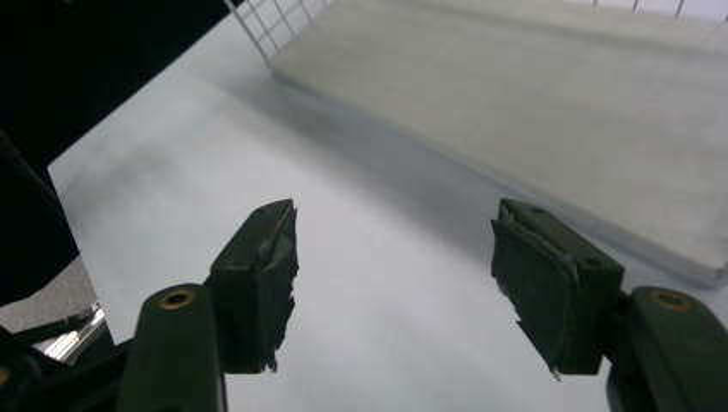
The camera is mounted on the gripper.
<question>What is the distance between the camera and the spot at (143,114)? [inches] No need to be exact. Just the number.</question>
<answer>18</answer>
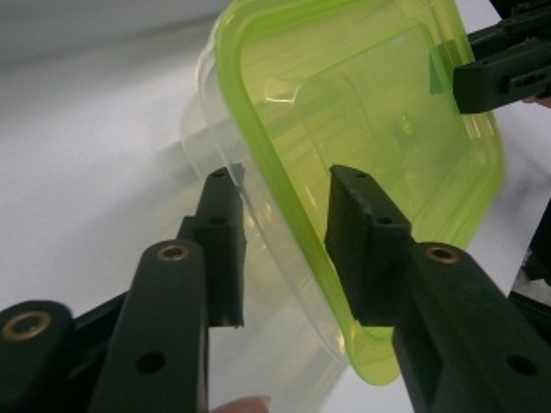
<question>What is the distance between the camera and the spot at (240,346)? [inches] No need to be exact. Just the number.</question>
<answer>5</answer>
